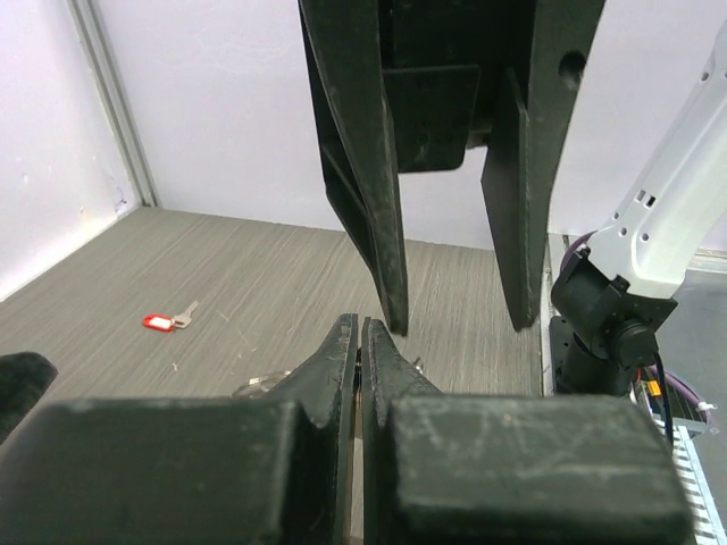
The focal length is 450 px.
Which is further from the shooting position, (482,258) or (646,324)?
(482,258)

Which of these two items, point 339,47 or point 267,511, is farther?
point 339,47

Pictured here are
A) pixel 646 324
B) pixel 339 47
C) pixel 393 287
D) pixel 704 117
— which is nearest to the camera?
pixel 339 47

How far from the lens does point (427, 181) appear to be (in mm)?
707

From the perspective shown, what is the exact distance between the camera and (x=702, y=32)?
0.520 metres

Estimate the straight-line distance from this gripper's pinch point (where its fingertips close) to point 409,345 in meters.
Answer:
0.378

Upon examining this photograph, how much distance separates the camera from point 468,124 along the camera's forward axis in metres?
0.166

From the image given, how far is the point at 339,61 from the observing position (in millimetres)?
123

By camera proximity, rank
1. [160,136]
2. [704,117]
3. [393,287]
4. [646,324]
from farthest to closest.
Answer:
[160,136], [646,324], [704,117], [393,287]

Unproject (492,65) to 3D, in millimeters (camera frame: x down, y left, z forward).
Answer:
(-69, -43, 146)

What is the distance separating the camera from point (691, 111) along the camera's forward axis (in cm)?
30.6

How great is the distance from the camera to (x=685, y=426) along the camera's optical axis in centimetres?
41.6

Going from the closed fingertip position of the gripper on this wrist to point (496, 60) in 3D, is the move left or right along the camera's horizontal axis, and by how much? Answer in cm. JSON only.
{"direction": "right", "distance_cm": 4.6}

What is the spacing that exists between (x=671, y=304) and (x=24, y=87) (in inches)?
32.67

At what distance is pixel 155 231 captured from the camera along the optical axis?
755 millimetres

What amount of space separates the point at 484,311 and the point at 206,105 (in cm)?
55.5

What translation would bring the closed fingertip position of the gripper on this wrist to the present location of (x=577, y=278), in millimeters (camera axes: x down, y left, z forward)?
(-13, -190, 239)

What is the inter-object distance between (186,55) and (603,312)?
690 millimetres

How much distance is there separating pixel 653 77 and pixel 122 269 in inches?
30.52

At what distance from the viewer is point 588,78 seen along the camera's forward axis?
0.577 metres

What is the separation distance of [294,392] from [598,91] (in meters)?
0.651

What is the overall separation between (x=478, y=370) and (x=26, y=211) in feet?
2.216

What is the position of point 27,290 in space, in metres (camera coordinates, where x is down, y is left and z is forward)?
(0.022, 0.479, 0.627)

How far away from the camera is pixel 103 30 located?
705mm

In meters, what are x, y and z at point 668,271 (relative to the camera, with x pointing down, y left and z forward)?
(-0.002, -0.235, 0.339)

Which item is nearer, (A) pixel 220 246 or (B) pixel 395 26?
(B) pixel 395 26

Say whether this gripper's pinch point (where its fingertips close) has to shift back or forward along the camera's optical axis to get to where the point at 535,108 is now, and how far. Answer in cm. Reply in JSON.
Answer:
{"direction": "back", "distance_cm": 1.9}
